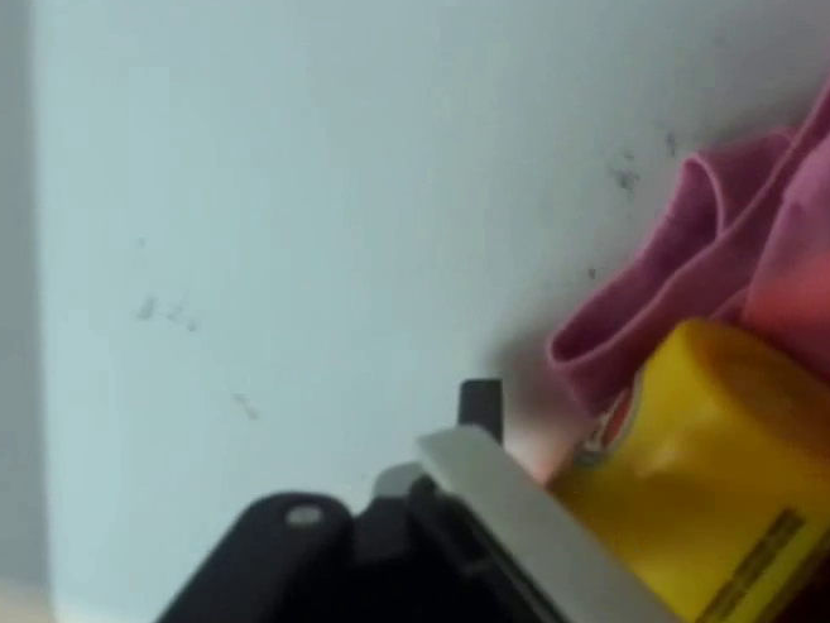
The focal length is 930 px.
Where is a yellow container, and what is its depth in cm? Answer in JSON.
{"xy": [732, 465], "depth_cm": 13.1}
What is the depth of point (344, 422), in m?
0.168
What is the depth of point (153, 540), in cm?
17.6
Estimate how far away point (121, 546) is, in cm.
17.6
